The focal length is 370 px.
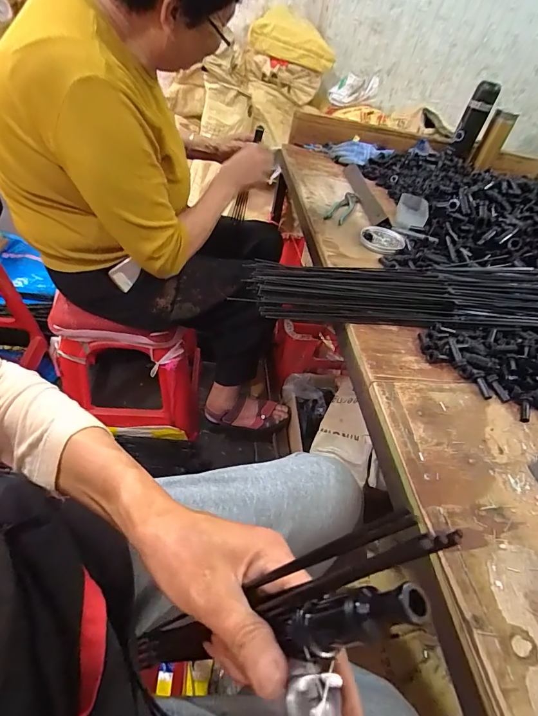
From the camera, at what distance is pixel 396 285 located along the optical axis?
598 millimetres

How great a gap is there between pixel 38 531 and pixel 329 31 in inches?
104.44

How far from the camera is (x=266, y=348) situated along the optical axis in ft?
4.348

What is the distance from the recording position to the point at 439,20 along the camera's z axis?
1.917 metres

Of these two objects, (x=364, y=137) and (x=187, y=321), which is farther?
(x=364, y=137)

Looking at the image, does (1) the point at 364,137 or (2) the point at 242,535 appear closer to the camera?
(2) the point at 242,535

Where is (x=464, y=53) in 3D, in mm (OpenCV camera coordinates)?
(1038, -1619, 1982)

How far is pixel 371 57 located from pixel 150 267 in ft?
7.046

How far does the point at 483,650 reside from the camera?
0.295 meters

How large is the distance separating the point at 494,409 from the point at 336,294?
0.264m

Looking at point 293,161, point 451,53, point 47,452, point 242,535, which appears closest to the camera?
point 242,535

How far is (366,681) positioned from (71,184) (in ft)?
2.609

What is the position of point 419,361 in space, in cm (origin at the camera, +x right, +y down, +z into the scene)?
(21.0, 0.5, 52.0)

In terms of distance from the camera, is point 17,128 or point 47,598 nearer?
point 47,598

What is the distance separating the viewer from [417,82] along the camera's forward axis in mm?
2204

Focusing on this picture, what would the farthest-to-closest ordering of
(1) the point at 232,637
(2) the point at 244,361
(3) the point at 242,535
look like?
(2) the point at 244,361, (3) the point at 242,535, (1) the point at 232,637

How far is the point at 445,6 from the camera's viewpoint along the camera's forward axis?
1.857m

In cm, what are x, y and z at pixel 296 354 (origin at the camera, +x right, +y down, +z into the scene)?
(7.7, -1.0, 104.5)

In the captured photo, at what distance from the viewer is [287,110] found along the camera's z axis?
1926 millimetres

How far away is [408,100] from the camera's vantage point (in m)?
2.334

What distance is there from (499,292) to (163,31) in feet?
2.128

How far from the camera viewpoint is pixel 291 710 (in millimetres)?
158

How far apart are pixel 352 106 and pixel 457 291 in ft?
5.797
